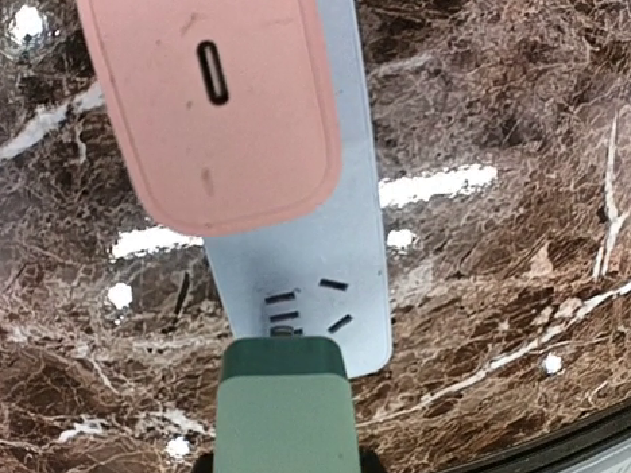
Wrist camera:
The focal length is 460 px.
sensor-to-polished marble table located at (537, 105) distance - 14 cm.
depth of the pale blue power strip located at (359, 227) - 11 cm.
farthest of point (418, 325) and the free socket located at (308, 305) - Point (418, 325).
